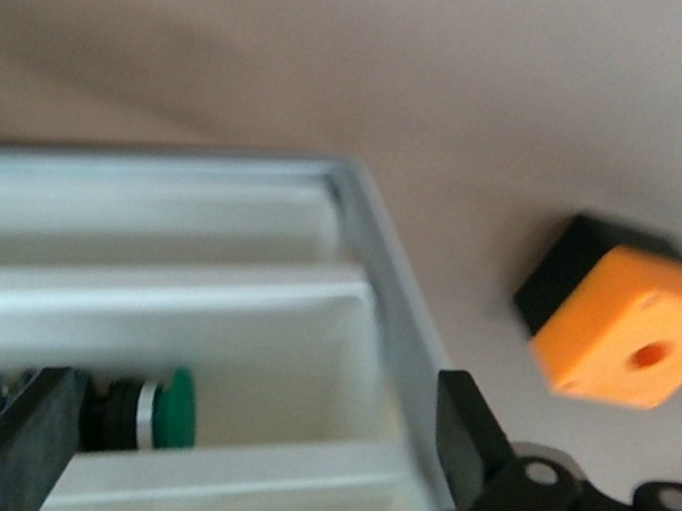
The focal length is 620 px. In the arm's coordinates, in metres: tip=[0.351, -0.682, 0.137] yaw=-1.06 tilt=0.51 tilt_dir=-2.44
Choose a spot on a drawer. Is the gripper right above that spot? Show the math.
Drawer: pixel (259, 483)
Where the gripper would land: (238, 131)
Gap right in the picture ≈ -0.001 m
Gap up in the picture ≈ -0.021 m
Picture right, in the arm's axes = (cos(yaw), sin(yaw)) = (cos(-1.06), sin(-1.06)) = (0.489, -0.872)
Picture up, in the arm's axes = (-sin(yaw), cos(yaw)) = (0.872, 0.489)
Move = gap right · picture right + gap up · picture up = -0.001 · (0.489, -0.872) + (-0.021) · (0.872, 0.489) = (-0.019, -0.009) m
New position = tip + move = (0.351, -0.682) + (-0.019, -0.009) = (0.332, -0.691) m
Distance to move = √((-0.019)² + (-0.009)²) = 0.021 m
Lined up (within 0.02 m)? 0.021 ≥ 0.02, so no
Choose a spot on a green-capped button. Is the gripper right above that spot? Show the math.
Green-capped button: pixel (140, 407)
Where the gripper would land: (238, 131)
Gap right in the picture ≈ -0.044 m
Gap up in the picture ≈ -0.053 m
Picture right, in the arm's axes = (cos(yaw), sin(yaw)) = (cos(-1.06), sin(-1.06)) = (0.489, -0.872)
Picture up, in the arm's axes = (-sin(yaw), cos(yaw)) = (0.872, 0.489)
Move = gap right · picture right + gap up · picture up = -0.044 · (0.489, -0.872) + (-0.053) · (0.872, 0.489) = (-0.068, 0.012) m
New position = tip + move = (0.351, -0.682) + (-0.068, 0.012) = (0.283, -0.670) m
Distance to move = √((-0.068)² + 0.012²) = 0.069 m
Lined up (within 0.02 m)? 0.069 ≥ 0.02, so no
